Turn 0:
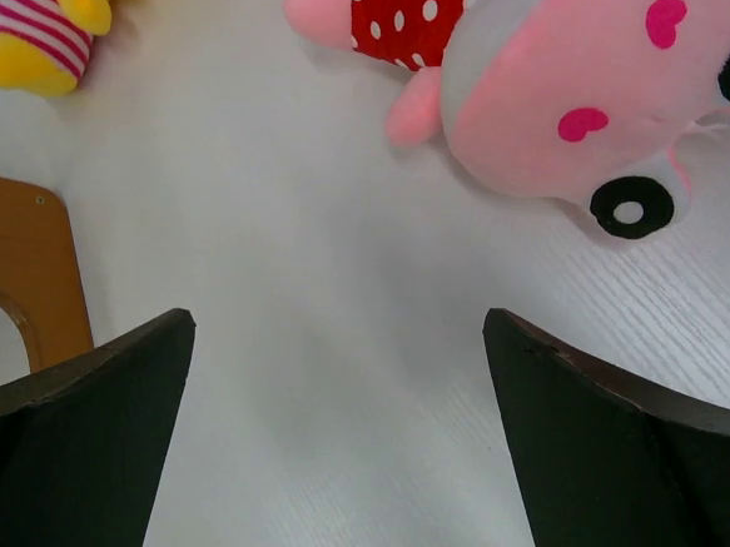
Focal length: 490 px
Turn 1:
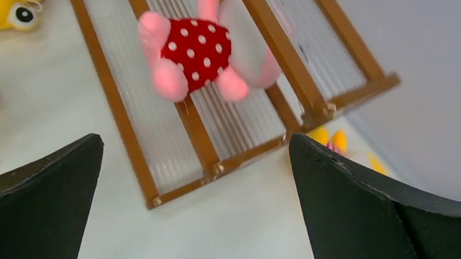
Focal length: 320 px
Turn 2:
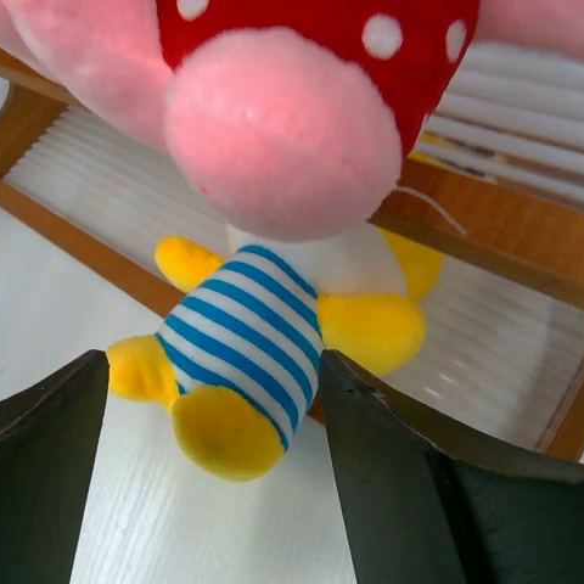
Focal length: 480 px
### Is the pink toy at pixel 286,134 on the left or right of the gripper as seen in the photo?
Right

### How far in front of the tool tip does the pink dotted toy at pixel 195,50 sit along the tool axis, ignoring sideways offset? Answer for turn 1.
161 millimetres

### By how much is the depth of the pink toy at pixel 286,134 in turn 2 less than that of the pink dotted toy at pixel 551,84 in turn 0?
95 millimetres

